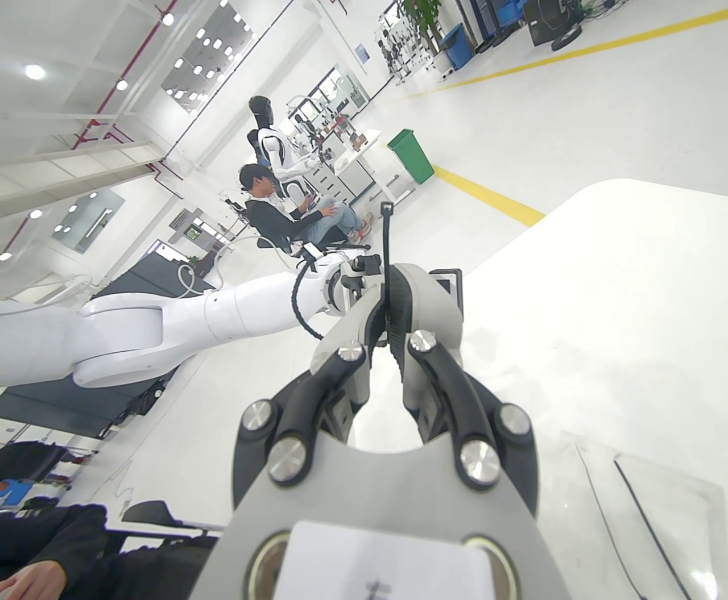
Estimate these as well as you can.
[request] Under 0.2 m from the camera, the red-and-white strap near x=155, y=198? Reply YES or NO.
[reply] No red-and-white strap in view, so I can't say.
[request] Measure the surface at x=393, y=180 to the white desk near x=597, y=296, straight line. A rough figure will do. Answer in a sentence.
[reply] Measured in 3D, the distance from the surface at x=393, y=180 to the white desk near x=597, y=296 is 3.0 m.
[request] Work out whether the surface at x=96, y=392 or the spare black strap near x=644, y=517 is the more distant one. Answer in a sentence.
[reply] Between the surface at x=96, y=392 and the spare black strap near x=644, y=517, the more distant from the lens is the surface at x=96, y=392.
